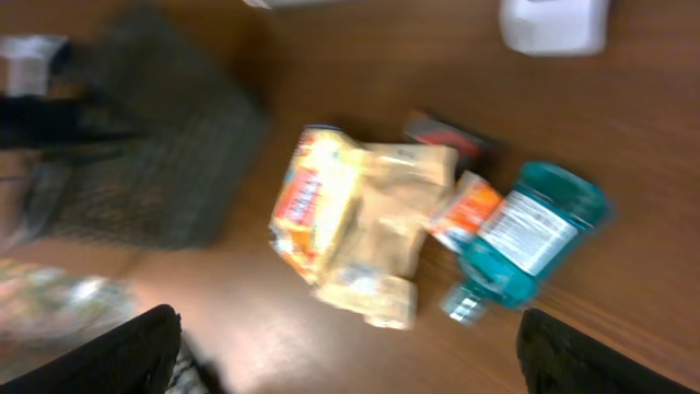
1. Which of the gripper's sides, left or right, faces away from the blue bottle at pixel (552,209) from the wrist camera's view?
left
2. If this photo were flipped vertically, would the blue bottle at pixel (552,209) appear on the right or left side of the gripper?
right
